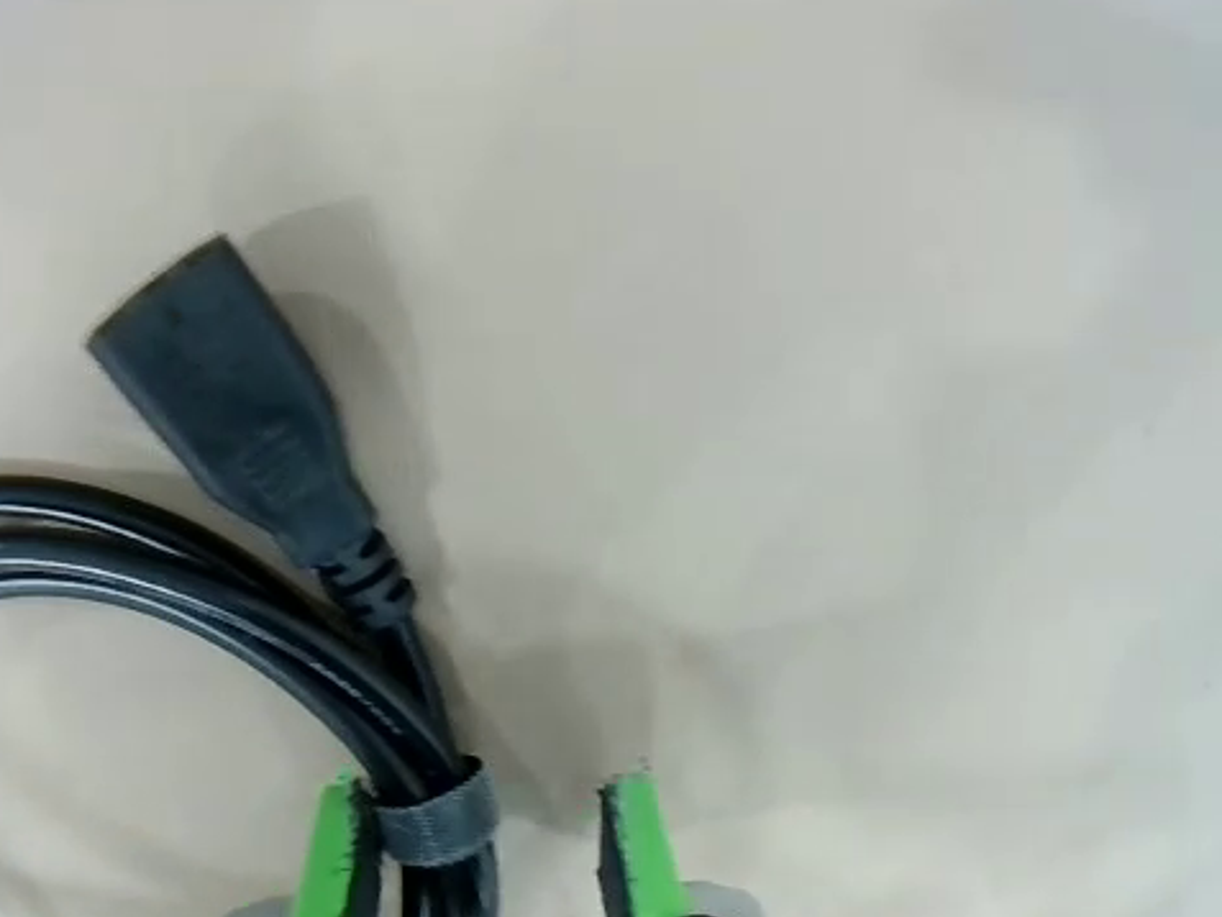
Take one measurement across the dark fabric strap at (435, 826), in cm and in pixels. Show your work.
True span ≈ 1.8 cm
Endpoints: (388, 849), (492, 800)
Span in pixels = √((492 − 388)² + (849 − 800)²) = 115 px
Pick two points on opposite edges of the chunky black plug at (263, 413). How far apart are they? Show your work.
True span ≈ 2.1 cm
Endpoints: (191, 468), (316, 374)
Span in pixels = √((316 − 191)² + (468 − 374)²) = 156 px
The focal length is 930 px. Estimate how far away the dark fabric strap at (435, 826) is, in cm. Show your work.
Distance = focal length × true span / span in pixels = 930 × 1.8 / 115 = 14.6 cm
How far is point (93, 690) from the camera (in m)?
0.151
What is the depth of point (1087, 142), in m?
0.118
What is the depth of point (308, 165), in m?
0.120
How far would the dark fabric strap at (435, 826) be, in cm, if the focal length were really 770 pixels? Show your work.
Distance = focal length × true span / span in pixels = 770 × 1.8 / 115 = 12.1 cm
